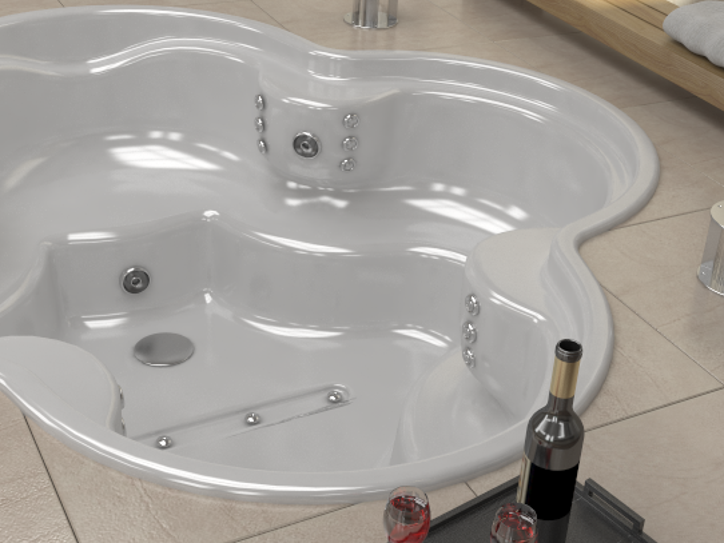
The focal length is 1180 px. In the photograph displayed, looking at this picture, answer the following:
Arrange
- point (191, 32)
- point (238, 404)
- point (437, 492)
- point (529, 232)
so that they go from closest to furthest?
1. point (437, 492)
2. point (529, 232)
3. point (238, 404)
4. point (191, 32)

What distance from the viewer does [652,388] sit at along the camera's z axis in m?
1.83

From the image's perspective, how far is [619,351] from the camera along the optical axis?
6.31 ft

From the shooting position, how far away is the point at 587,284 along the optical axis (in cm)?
206

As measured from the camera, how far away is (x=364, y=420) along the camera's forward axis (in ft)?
9.09

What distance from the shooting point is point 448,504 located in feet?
5.20

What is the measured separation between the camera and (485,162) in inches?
120

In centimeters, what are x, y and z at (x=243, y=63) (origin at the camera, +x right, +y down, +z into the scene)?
(-31, -54, 312)

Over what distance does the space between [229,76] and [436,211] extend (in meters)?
0.66

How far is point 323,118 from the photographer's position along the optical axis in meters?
2.90

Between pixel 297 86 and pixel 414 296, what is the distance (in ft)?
2.01

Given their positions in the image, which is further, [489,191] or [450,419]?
[489,191]

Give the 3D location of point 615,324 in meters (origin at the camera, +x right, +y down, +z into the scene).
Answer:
(0.43, 0.09, 1.99)

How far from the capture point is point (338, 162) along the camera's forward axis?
297 cm

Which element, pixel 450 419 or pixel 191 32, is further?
pixel 191 32

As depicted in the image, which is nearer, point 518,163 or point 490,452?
point 490,452

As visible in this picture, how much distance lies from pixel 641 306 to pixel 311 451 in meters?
0.93

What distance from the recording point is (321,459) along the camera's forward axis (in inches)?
104

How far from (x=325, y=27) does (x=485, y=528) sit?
196cm

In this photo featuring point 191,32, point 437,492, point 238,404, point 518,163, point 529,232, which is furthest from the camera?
point 191,32

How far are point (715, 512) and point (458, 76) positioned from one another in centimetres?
166

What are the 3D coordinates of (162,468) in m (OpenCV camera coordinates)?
(-0.26, 0.26, 1.60)

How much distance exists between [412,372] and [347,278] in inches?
11.4
